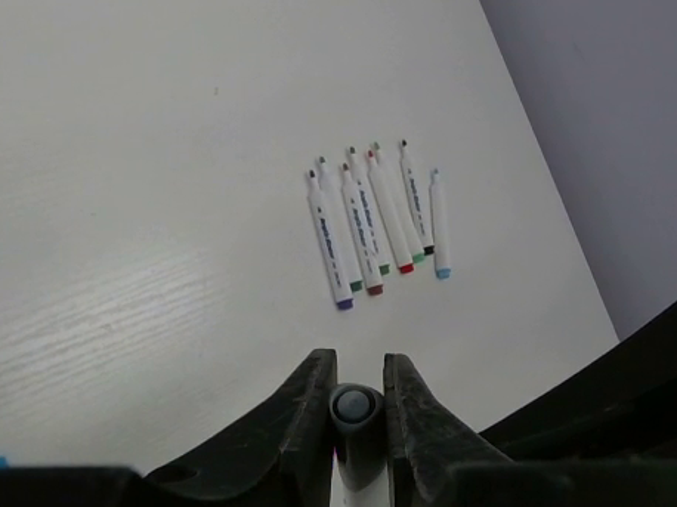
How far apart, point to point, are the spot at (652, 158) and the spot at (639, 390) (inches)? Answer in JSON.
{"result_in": 25.5}
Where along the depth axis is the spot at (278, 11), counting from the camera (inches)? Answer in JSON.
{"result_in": 19.4}
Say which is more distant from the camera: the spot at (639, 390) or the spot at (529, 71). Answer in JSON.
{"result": "spot at (529, 71)"}
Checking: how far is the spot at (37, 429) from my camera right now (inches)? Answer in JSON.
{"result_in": 11.4}
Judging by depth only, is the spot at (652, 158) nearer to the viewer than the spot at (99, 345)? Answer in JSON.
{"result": false}
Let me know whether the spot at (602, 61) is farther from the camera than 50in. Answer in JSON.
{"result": false}
